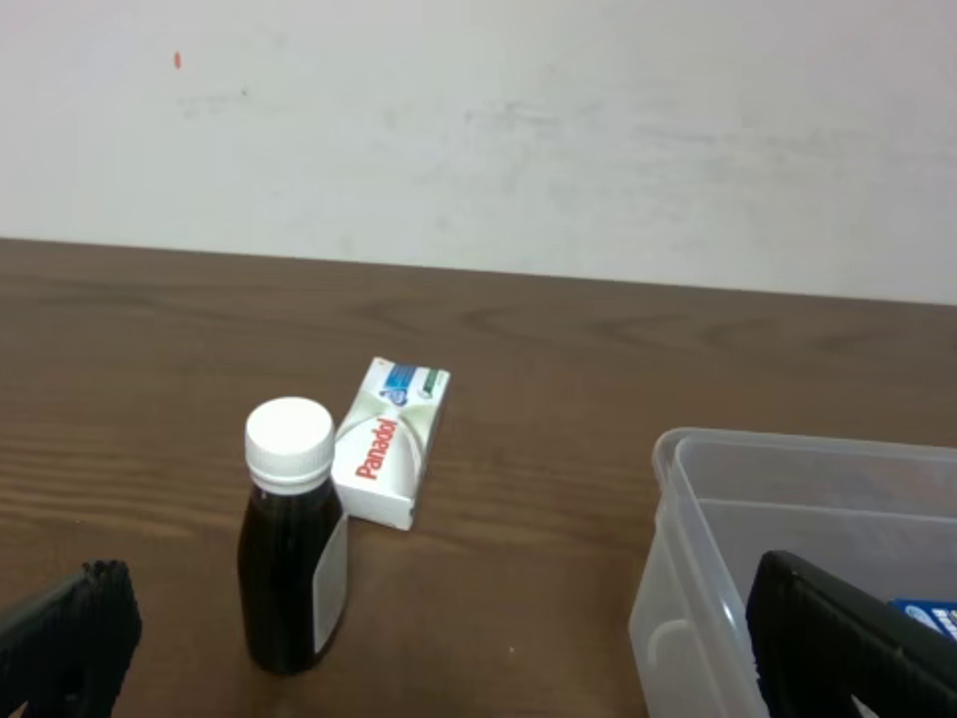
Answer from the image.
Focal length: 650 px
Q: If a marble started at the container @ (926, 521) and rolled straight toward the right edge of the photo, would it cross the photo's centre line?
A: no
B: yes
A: A: no
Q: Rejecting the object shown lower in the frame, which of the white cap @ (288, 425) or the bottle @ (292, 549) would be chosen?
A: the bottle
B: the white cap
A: B: the white cap
